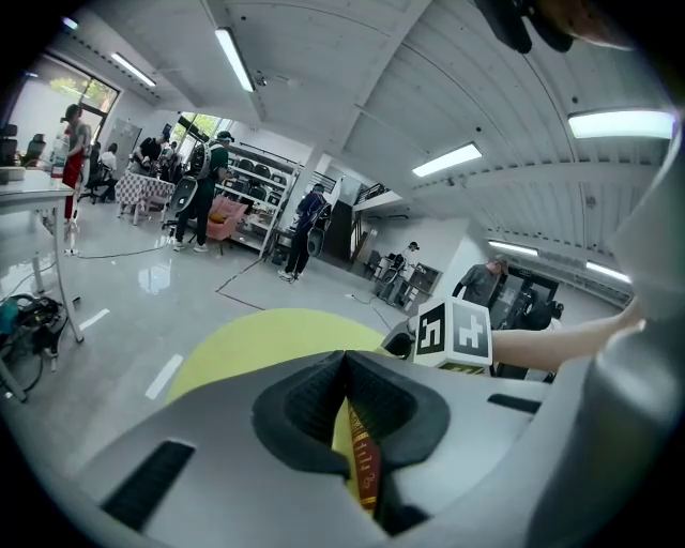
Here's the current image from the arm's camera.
How much farther away does pixel 417,188 sit than pixel 274,362?
[1] 6.4 feet
[2] 10.1 feet
2
How much farther away does pixel 424,215 sit than pixel 370,126?
[1] 83.7 feet
[2] 17.6 feet
[3] 8.0 feet
[4] 38.3 feet
3
How much farther away does pixel 267,224 sit than pixel 226,257?
[1] 2.6 feet
[2] 5.6 feet
1
What's the camera depth reading for pixel 404,242?
[1] 7.4 feet
[2] 16.4 feet
[3] 36.0 feet
2
